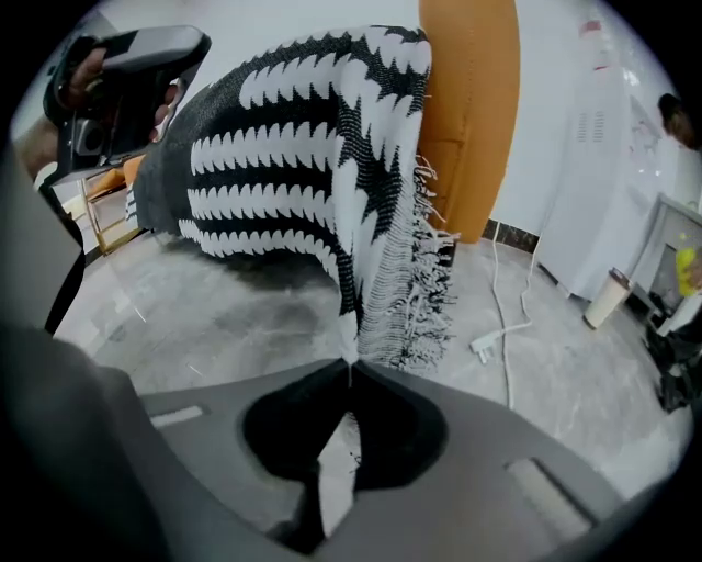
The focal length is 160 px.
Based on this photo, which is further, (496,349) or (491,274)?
(491,274)

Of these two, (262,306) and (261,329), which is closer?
(261,329)

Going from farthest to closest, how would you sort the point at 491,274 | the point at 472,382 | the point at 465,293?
the point at 491,274
the point at 465,293
the point at 472,382

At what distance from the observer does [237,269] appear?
13.98 inches

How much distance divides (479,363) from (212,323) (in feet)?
1.414

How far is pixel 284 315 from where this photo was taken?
0.848ft

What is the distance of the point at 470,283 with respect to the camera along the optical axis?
35.2 centimetres

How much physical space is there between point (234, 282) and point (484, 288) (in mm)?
580

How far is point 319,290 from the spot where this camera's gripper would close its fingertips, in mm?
214

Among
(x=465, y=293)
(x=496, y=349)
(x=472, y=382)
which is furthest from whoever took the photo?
(x=465, y=293)

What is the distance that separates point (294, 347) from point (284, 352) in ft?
0.051

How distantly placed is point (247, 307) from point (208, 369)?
0.121 m

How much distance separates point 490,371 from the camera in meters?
0.180

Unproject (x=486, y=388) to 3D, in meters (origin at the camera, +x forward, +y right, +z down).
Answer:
(0.163, 0.182, 0.147)

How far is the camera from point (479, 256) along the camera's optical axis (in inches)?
19.07

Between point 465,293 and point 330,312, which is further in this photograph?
point 465,293

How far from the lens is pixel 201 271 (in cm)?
34.1

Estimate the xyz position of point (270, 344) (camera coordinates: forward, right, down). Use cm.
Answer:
(21.5, -11.7, 9.3)

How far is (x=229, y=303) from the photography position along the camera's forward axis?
26.7 cm

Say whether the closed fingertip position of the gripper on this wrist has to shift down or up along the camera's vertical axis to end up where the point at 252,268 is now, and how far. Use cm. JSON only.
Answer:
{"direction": "up", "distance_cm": 8.0}

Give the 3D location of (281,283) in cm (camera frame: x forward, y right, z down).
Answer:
(32.0, -14.3, 0.8)

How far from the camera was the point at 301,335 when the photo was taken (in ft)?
0.761

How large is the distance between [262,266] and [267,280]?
64 millimetres

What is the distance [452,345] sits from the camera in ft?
0.726

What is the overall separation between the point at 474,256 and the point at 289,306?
0.572 m

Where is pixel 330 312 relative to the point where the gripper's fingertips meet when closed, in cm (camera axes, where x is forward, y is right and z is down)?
(16.4, -2.8, 0.1)

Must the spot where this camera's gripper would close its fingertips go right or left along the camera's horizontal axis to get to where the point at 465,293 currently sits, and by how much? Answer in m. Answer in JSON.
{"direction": "right", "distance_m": 0.257}
